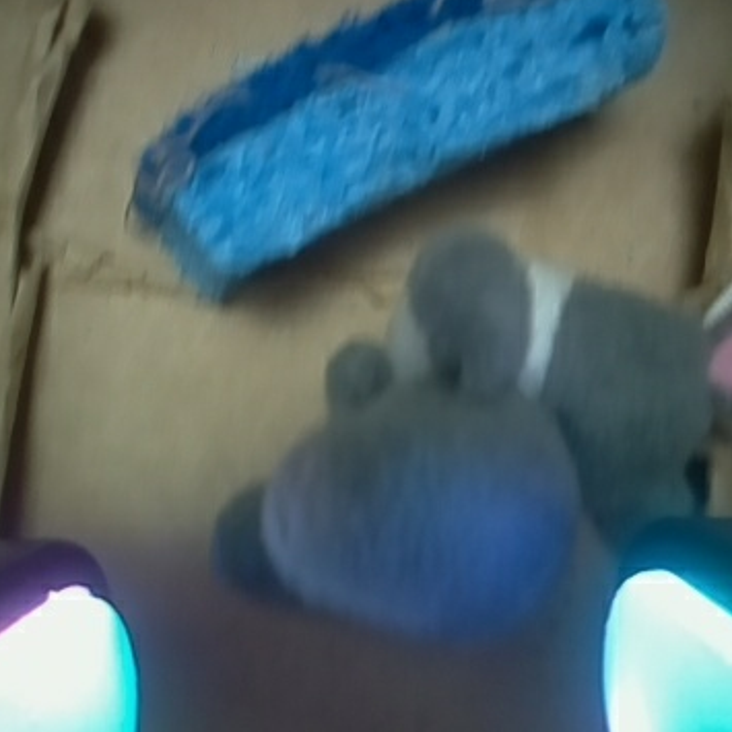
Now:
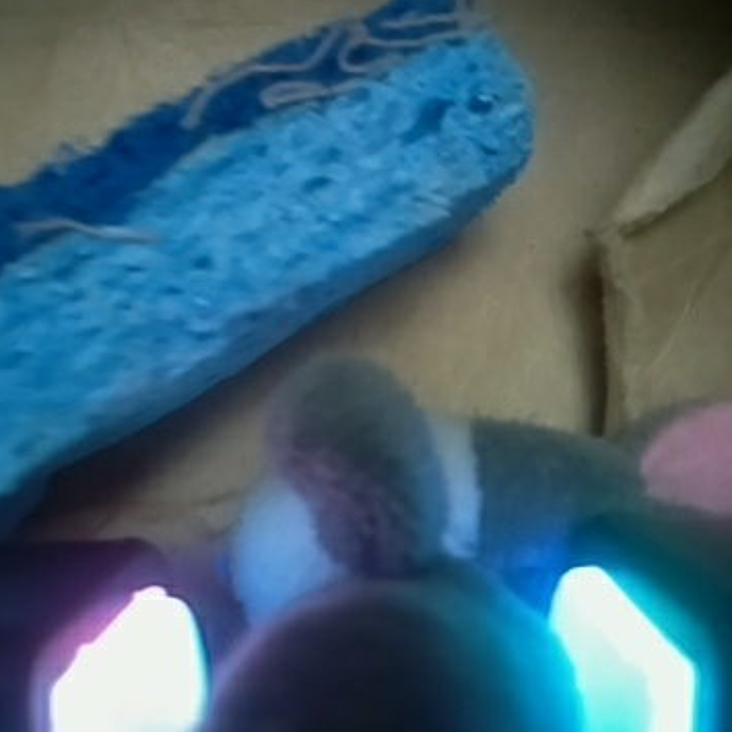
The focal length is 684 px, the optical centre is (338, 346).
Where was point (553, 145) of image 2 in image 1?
[680, 26]
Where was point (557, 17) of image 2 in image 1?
out of view
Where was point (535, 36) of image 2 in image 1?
out of view
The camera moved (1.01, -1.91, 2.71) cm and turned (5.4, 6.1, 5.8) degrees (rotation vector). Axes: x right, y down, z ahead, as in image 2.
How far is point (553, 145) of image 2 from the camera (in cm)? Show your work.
Same point in image 1: (680, 26)
Lens distortion: too large to triangulate
Estimated depth ≈ 8.4 cm
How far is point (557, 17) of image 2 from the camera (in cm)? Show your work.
Same point in image 1: out of view, so can't triangulate
Estimated depth ≈ 8.5 cm
